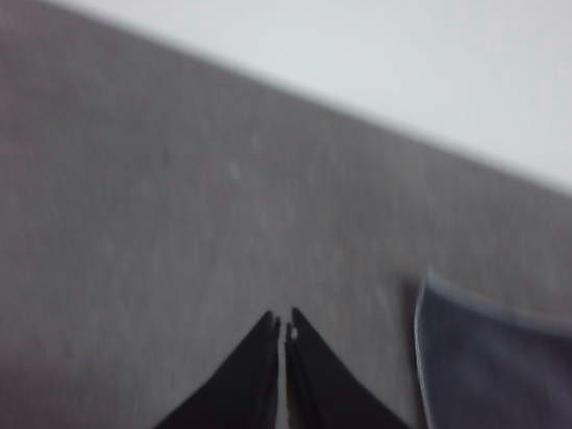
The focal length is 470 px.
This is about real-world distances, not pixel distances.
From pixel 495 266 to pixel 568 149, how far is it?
1.100ft

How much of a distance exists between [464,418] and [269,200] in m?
0.284

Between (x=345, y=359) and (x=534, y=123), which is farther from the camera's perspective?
(x=534, y=123)

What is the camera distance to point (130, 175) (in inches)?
18.88

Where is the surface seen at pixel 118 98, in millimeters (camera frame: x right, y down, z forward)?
(-199, -138, 566)

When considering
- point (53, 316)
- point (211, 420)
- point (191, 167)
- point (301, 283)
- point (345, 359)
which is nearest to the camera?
point (211, 420)

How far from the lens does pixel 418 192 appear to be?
0.672m

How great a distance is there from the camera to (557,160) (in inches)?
32.17

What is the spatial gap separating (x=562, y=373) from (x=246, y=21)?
59.9 centimetres

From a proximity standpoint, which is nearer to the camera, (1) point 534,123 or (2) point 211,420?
(2) point 211,420

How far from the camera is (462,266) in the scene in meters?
0.578

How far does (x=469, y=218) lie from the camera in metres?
0.668

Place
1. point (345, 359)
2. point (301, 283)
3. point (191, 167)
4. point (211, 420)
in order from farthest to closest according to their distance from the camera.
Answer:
point (191, 167), point (301, 283), point (345, 359), point (211, 420)

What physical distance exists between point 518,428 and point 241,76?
22.66 inches

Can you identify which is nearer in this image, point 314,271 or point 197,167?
point 314,271

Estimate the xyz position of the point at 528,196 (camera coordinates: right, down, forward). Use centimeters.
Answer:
(39.9, -3.0, 79.3)

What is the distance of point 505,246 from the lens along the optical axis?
2.129ft

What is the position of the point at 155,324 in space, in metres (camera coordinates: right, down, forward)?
(-0.101, 0.086, 0.369)

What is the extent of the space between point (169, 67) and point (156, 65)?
0.060ft

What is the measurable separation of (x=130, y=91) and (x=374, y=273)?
0.367 meters

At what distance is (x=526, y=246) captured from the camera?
668mm

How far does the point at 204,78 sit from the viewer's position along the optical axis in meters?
0.685

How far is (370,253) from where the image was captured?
53.3 cm
